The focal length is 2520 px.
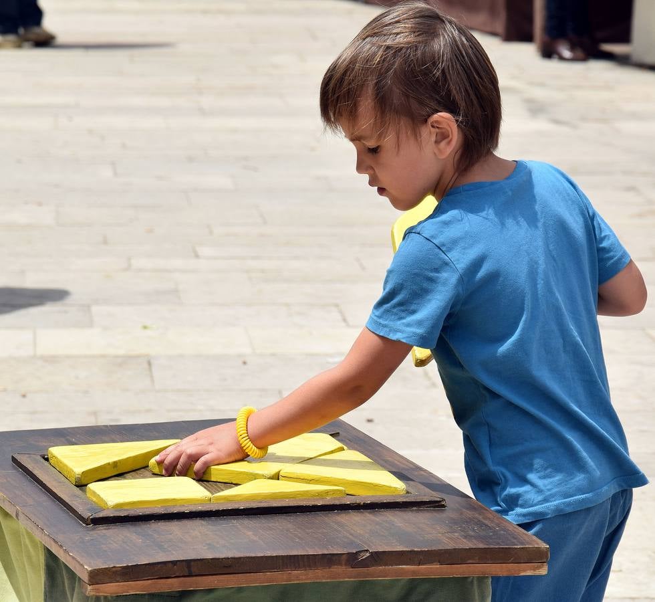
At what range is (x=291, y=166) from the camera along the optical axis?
728 inches

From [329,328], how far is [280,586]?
23.8 ft

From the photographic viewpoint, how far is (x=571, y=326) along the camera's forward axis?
13.7ft

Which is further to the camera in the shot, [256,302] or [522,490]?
[256,302]

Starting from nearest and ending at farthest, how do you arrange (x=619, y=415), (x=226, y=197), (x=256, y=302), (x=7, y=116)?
(x=619, y=415) → (x=256, y=302) → (x=226, y=197) → (x=7, y=116)

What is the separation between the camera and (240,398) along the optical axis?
9406mm

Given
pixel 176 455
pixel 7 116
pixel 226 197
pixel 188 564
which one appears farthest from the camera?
pixel 7 116

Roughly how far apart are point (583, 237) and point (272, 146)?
51.2 feet

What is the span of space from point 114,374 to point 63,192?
21.8 feet

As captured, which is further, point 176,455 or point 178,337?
point 178,337

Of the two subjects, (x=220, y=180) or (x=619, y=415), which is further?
(x=220, y=180)

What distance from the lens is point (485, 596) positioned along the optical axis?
4.09 meters

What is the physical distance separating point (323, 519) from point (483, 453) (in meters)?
0.32

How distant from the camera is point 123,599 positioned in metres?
3.83

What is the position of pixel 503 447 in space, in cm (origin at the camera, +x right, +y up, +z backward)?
(29, -24, -420)

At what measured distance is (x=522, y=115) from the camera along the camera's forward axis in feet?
74.2

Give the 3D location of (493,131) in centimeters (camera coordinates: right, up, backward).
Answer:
(28, 28, -421)

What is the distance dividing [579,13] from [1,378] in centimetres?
2033

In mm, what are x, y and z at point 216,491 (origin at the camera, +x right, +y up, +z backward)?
(-192, -331, -4379)

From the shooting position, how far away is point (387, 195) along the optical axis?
4.34 metres

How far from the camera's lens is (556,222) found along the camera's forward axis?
4.24m

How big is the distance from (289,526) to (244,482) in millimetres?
440

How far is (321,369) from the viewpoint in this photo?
1005 cm
